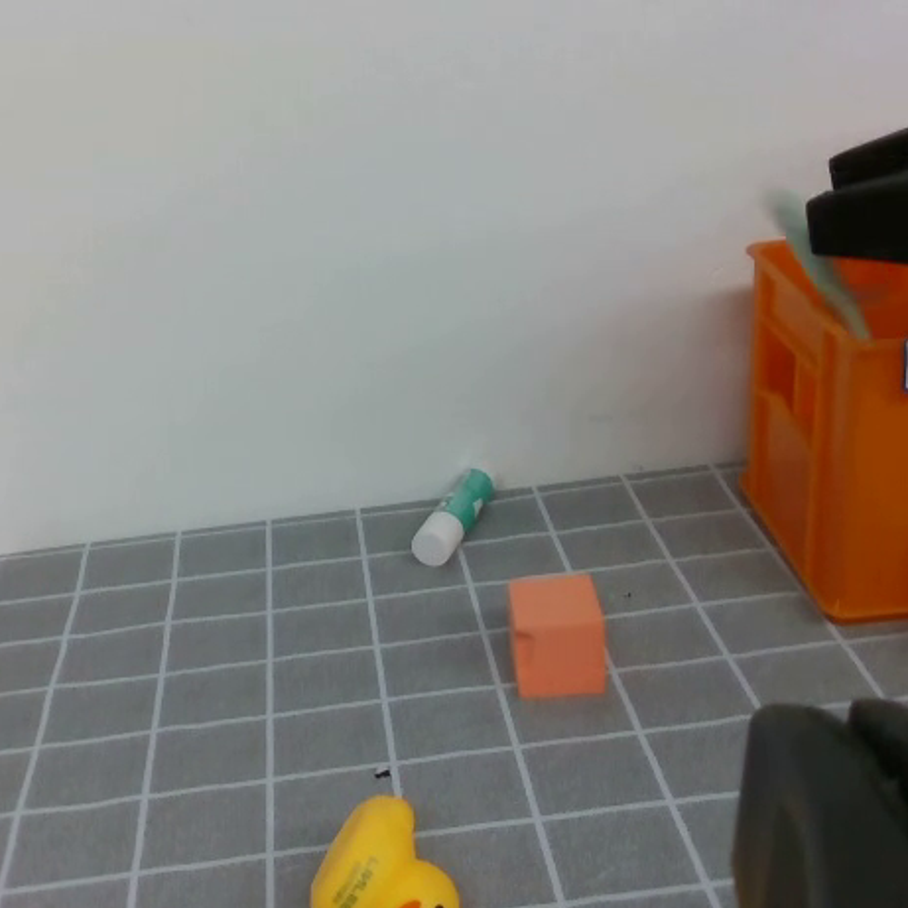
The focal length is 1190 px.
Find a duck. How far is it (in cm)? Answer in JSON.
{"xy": [373, 887], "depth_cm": 37.4}
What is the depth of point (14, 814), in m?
0.474
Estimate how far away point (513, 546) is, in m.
0.615
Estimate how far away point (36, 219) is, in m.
0.575
